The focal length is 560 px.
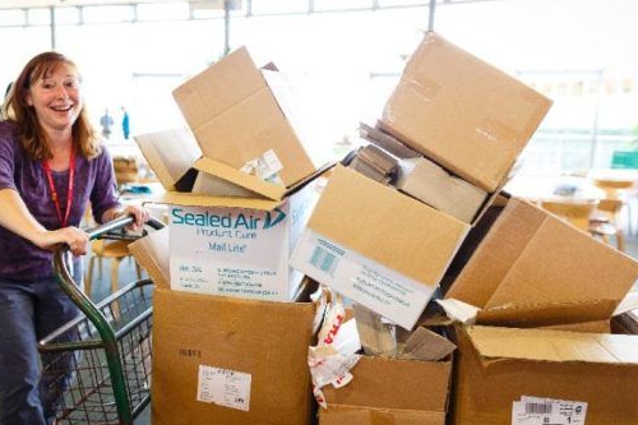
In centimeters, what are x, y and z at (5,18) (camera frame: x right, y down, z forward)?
(-676, -419, 1203)

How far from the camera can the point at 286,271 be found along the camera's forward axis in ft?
4.75

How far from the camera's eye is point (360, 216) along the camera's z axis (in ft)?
4.23

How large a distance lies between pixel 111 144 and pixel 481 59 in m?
6.28

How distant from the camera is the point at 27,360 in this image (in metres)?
1.64

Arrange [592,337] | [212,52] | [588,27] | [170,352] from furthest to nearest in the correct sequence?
[212,52] > [588,27] > [170,352] > [592,337]

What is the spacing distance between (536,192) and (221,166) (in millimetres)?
4049

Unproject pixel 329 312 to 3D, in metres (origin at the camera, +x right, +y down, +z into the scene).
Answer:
(0.03, 0.26, 1.48)

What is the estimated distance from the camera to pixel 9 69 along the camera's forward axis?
1228 cm

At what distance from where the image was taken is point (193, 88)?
1408 mm

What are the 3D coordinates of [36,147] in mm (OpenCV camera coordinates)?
(-839, -193, 1644)

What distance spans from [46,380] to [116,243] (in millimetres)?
1899

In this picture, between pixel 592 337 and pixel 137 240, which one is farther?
pixel 137 240

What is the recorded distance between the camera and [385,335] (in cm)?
140

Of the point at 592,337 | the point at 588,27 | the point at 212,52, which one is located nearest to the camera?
the point at 592,337

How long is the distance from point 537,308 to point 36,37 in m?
13.2

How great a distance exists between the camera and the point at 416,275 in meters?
1.28

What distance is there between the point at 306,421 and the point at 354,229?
0.57m

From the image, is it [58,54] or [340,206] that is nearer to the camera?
[340,206]

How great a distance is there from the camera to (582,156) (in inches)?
368

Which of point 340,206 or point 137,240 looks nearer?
point 340,206

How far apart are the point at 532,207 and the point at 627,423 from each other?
53 centimetres

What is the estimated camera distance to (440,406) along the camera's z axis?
1315 millimetres
